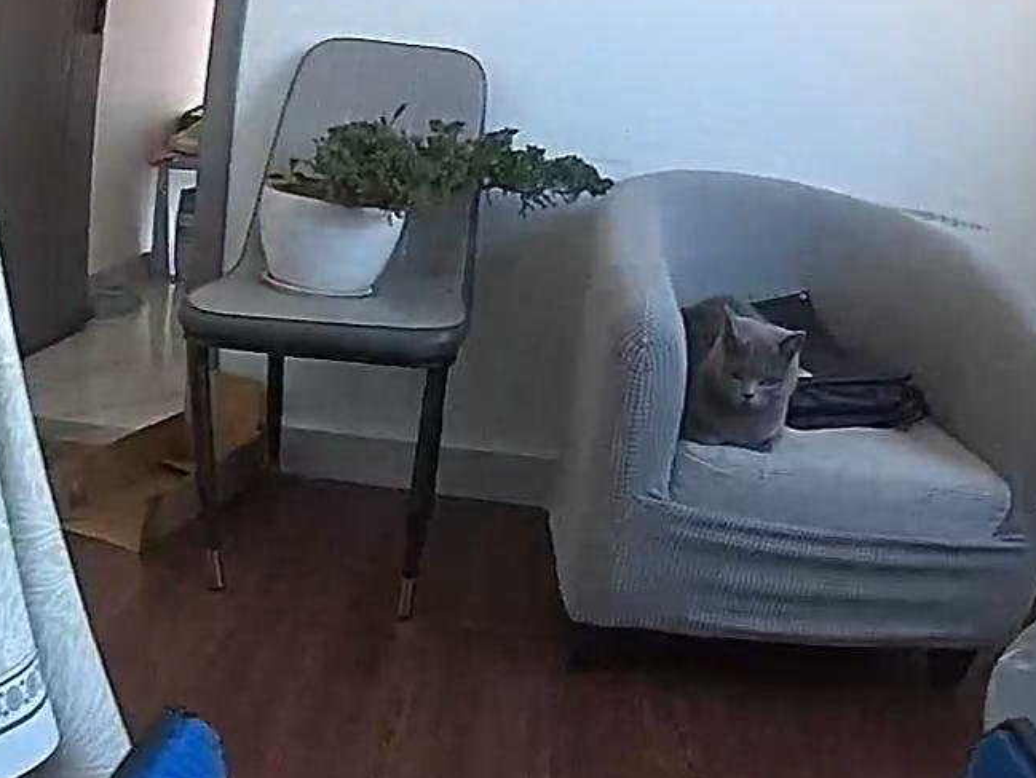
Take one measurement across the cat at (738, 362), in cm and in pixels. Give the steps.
Physical span ≈ 17.8 cm
Endpoints: (729, 444), (745, 301)
Span in pixels = √((745 - 729)² + (444 - 301)²) = 144 px
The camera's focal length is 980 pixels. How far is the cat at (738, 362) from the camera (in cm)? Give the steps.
Distance from the camera = focal length × physical span / span in pixels = 980 × 17.8 / 144 = 121.1 cm
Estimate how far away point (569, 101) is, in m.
1.653
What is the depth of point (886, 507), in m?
1.216
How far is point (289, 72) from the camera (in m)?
1.620
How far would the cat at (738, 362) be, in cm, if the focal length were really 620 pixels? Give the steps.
Distance from the camera = focal length × physical span / span in pixels = 620 × 17.8 / 144 = 76.6 cm
